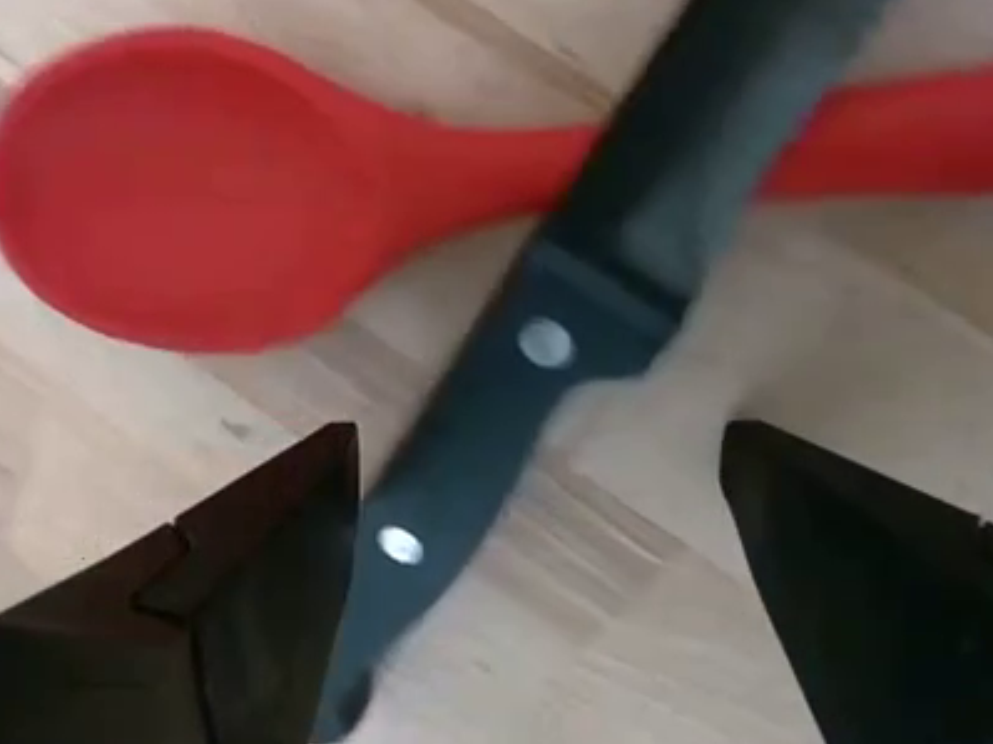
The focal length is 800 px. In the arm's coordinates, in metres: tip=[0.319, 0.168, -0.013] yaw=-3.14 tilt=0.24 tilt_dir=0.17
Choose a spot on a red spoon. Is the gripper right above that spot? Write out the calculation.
Red spoon: at (217, 190)
Going straight down, the gripper lands at: (544, 449)
Error right in the image ≈ -0.037 m
Error up in the image ≈ 0.037 m
Image right, in the arm's axes = (cos(yaw), sin(yaw)) = (cos(-3.14), sin(-3.14)) = (-1.000, -0.002)
Image up, in the arm's axes = (-sin(yaw), cos(yaw)) = (0.002, -1.000)
Move = error right * image right + error up * image up = -0.037 * (-1.000, -0.002) + 0.037 * (0.002, -1.000) = (0.037, -0.037) m
New position = tip + move = (0.319, 0.168) + (0.037, -0.037) = (0.356, 0.131) m
Length of the move = sqrt(0.037^2 + (-0.037)^2) = 0.052 m
Lined up (within 0.02 m)? 0.052 >= 0.02, so no
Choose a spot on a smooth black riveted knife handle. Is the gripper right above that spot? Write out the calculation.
Smooth black riveted knife handle: at (566, 334)
Going straight down, the gripper lands at: (544, 449)
Error right in the image ≈ 0.004 m
Error up in the image ≈ 0.024 m
Image right, in the arm's axes = (cos(yaw), sin(yaw)) = (cos(-3.14), sin(-3.14)) = (-1.000, -0.002)
Image up, in the arm's axes = (-sin(yaw), cos(yaw)) = (0.002, -1.000)
Move = error right * image right + error up * image up = 0.004 * (-1.000, -0.002) + 0.024 * (0.002, -1.000) = (-0.004, -0.024) m
New position = tip + move = (0.319, 0.168) + (-0.004, -0.024) = (0.315, 0.144) m
Length of the move = sqrt((-0.004)^2 + (-0.024)^2) = 0.024 m
Lined up (within 0.02 m)? 0.024 >= 0.02, so no
